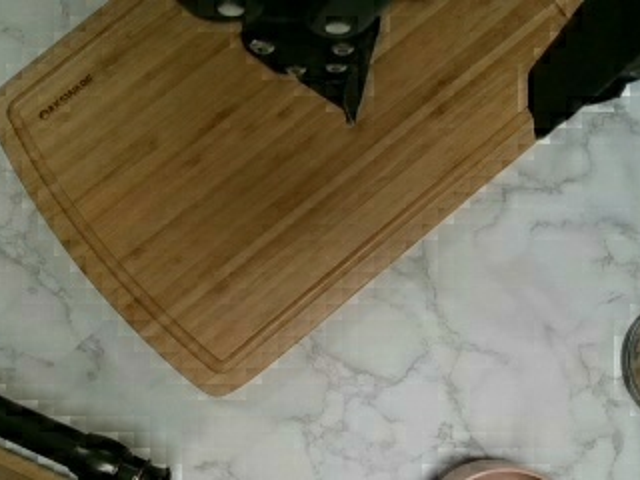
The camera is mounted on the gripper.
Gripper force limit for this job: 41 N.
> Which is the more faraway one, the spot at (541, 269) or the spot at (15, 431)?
the spot at (541, 269)
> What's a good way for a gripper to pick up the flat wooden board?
Grip it firmly by an edge and keep it level while lifting, since it is wide and flat.
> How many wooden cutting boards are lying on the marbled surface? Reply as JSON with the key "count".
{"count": 1}
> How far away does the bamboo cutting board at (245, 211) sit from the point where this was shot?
46.4 cm
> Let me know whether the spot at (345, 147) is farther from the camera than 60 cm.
no
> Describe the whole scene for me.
A wooden board with a groove around its edge lies at an angle on a white and grey marbled surface. Black gripper parts reach in from the top, and a black object sits in the lower left corner. Parts of a pinkish rounded item and another round item show at the bottom and right edges.
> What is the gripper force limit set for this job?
41 N
